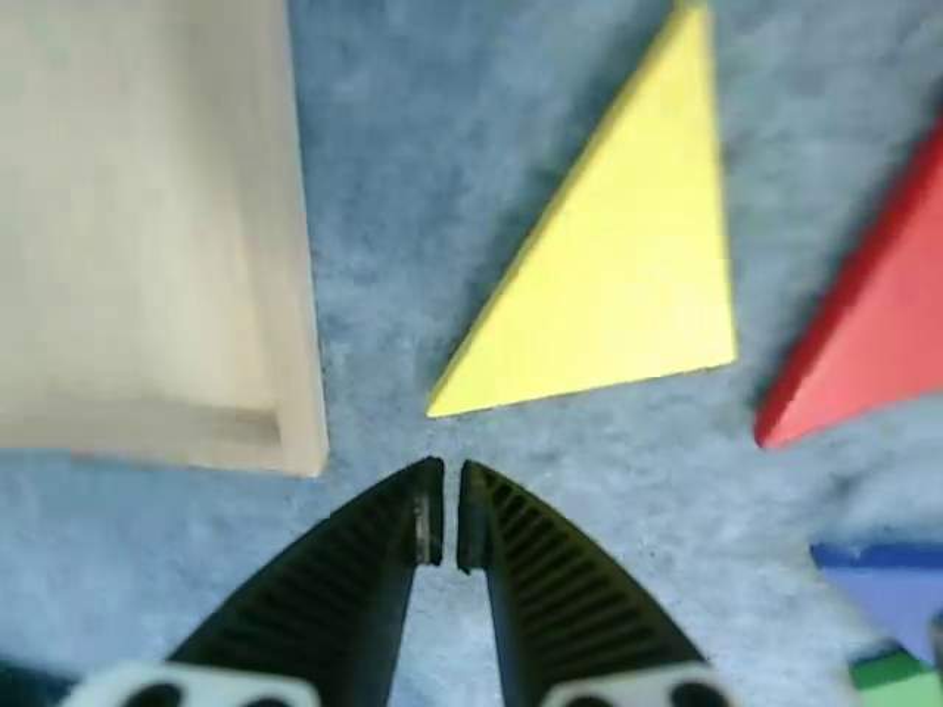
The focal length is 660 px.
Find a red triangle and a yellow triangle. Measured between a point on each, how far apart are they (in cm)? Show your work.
Red triangle: pixel (870, 352), depth ≈ 13.5 cm
Yellow triangle: pixel (613, 295), depth ≈ 13.1 cm
Gap across the image ≈ 5.3 cm
Depth gap = 13.5 − 13.1 = 0.4 cm
Straight-line distance = √(gap across the image² + depth gap²) = √(5.3² + 0.4²) = 5.3 cm
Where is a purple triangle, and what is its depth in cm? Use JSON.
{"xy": [895, 581], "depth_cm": 17.5}
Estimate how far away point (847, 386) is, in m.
0.14
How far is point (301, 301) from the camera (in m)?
0.14
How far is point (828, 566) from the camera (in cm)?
17.4
